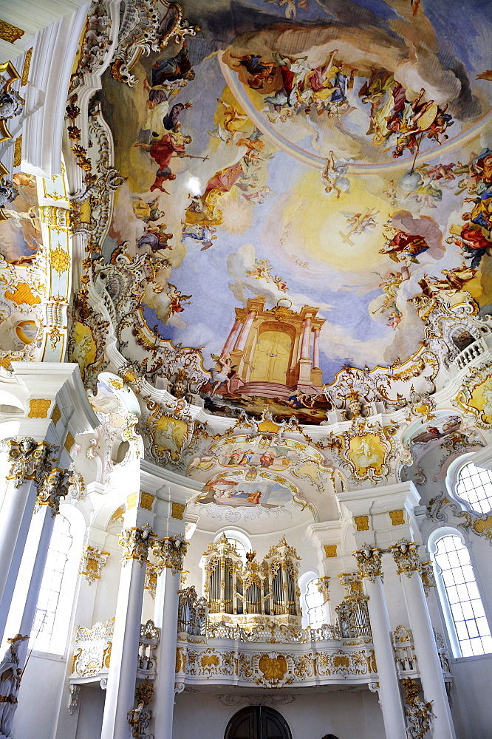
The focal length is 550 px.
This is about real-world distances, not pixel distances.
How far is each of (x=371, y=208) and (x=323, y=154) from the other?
2203 millimetres

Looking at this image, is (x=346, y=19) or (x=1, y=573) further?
(x=346, y=19)

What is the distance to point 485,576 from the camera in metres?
17.8

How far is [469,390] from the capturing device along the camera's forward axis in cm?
1639

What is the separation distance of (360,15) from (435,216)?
5.86 metres

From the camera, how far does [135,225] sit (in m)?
15.1

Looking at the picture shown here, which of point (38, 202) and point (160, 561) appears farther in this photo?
point (160, 561)

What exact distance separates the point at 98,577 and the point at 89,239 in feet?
35.7

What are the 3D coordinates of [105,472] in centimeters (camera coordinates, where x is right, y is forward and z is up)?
(-466, 1827, -341)

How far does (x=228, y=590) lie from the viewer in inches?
722

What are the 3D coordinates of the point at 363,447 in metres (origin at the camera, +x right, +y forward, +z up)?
(3.88, 18.27, -2.58)

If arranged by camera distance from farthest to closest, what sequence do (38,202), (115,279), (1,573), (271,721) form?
1. (271,721)
2. (115,279)
3. (38,202)
4. (1,573)

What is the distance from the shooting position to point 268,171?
1549cm

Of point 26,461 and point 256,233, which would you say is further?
point 256,233

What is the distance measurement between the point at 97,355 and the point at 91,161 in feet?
15.9

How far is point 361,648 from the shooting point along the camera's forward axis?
648 inches

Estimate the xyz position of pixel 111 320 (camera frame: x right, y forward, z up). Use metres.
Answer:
(-3.70, 15.16, 1.35)

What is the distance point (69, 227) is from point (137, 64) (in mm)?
3801

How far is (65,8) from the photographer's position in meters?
6.87

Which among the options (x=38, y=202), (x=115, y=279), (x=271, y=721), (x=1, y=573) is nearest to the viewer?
(x=1, y=573)

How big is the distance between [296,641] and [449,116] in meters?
15.8

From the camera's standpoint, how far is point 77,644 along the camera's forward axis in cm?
1605

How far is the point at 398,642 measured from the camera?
1530 cm
